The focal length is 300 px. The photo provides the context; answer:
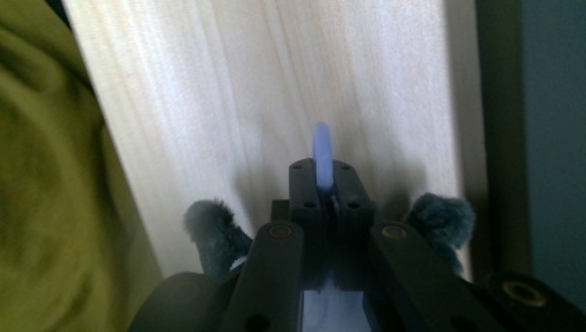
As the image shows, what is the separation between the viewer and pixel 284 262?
0.201ft

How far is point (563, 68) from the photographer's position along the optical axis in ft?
0.311

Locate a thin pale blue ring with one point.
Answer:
[321, 161]

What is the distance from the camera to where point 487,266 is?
0.115 metres

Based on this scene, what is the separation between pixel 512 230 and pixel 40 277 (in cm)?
27.6

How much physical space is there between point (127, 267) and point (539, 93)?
25.6 cm

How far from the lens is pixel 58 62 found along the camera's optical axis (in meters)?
0.198

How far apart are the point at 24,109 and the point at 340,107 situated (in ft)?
0.623

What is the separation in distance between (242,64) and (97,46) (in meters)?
0.064

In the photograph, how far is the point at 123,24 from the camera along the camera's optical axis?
120 millimetres

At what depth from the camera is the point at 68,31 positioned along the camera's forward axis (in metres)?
0.206

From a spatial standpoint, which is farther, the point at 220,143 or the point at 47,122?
the point at 47,122

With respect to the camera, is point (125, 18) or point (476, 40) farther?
point (125, 18)

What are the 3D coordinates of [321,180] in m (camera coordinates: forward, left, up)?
(0.088, -0.009, -0.004)

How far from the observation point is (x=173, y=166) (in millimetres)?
132

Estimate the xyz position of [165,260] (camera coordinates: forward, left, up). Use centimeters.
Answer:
(14.7, 6.2, -4.6)

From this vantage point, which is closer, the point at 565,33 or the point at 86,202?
the point at 565,33

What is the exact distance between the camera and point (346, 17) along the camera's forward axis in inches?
4.08
